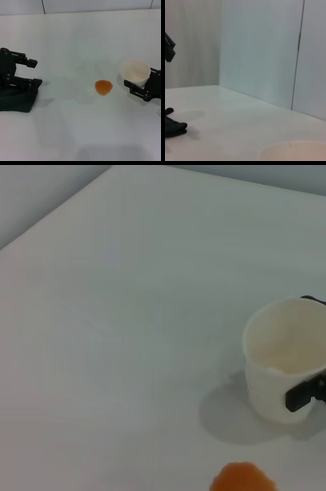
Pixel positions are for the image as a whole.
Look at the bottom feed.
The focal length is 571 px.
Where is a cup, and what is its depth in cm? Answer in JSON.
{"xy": [293, 360], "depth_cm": 45.4}
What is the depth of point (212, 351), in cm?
52.3
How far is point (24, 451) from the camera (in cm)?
40.1
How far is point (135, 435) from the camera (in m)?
0.427
